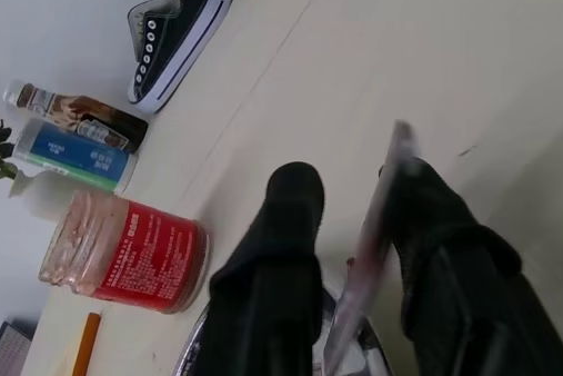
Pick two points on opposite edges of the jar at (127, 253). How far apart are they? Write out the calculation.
Real span ≈ 5.7 cm
Endpoints: (113, 301), (143, 206)
Span in the image = √((143 - 113)² + (301 - 206)²) = 100 px
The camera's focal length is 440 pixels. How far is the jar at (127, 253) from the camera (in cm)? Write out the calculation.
Depth = focal length × real span / span in the image = 440 × 5.7 / 100 = 25.1 cm
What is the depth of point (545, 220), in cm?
10.1
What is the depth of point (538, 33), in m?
0.123
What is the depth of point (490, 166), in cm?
11.9
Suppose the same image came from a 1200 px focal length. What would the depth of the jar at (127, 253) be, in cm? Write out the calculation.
Depth = focal length × real span / span in the image = 1200 × 5.7 / 100 = 68.4 cm
